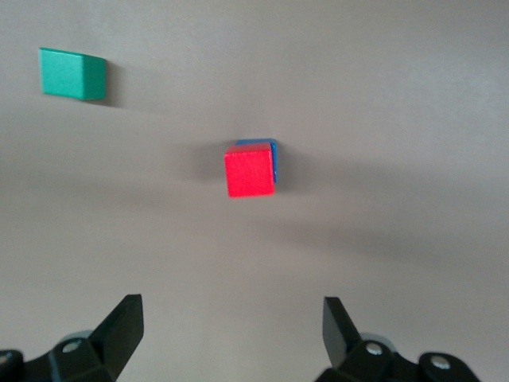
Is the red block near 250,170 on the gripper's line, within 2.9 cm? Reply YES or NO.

NO.

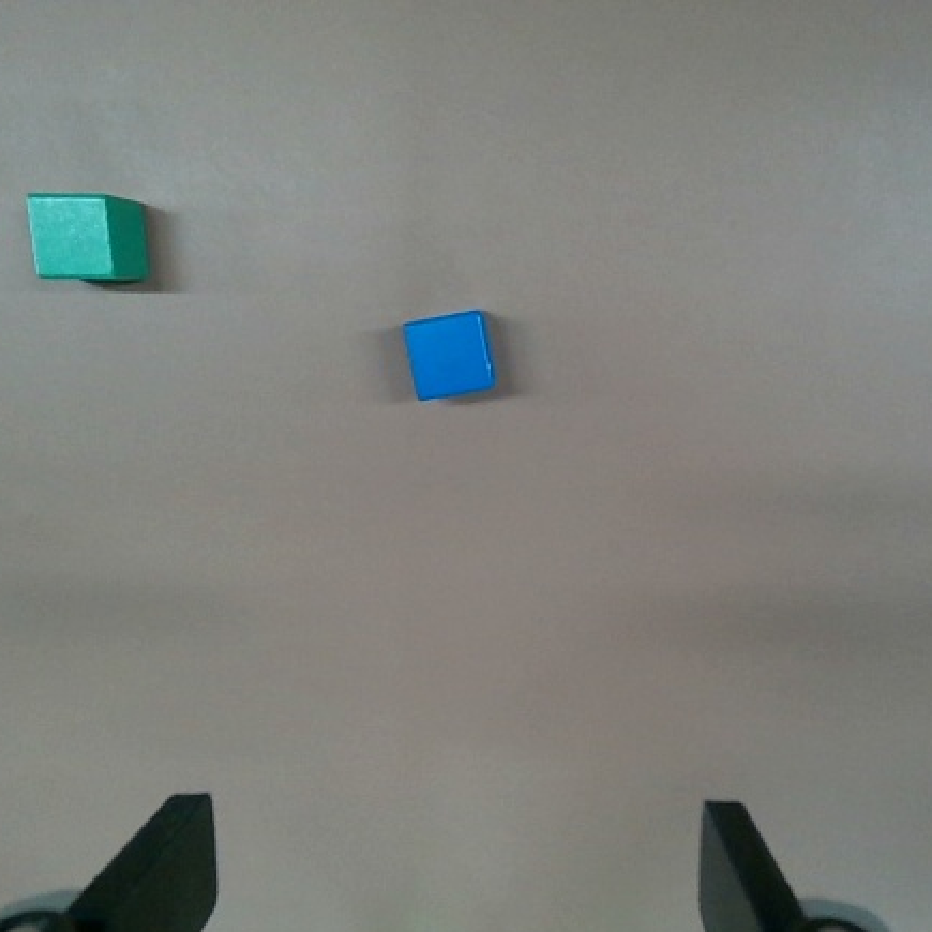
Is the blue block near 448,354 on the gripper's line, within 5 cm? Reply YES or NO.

NO.

